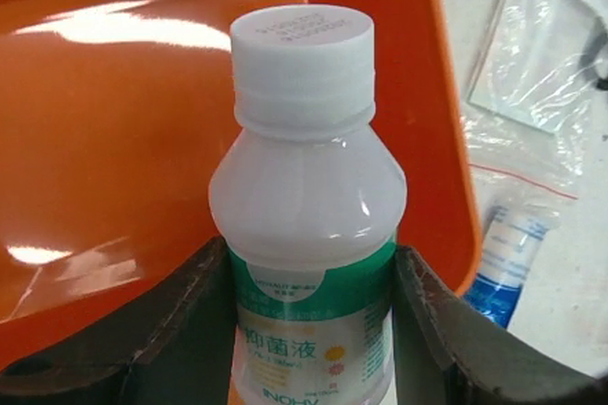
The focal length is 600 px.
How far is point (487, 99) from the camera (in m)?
0.35
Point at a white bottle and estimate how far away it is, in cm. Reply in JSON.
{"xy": [307, 186], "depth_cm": 11.5}
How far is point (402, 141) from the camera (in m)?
0.25
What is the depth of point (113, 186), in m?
0.29
